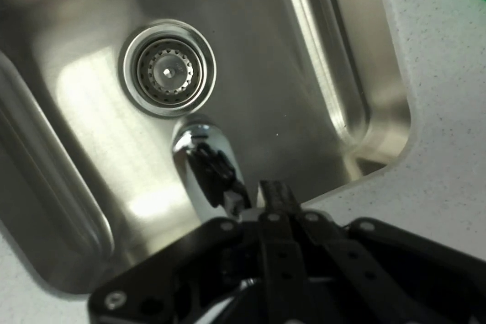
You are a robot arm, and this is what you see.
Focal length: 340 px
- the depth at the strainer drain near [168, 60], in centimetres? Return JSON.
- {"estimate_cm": 43.3}
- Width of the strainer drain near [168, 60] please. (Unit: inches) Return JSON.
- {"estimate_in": 4.6}
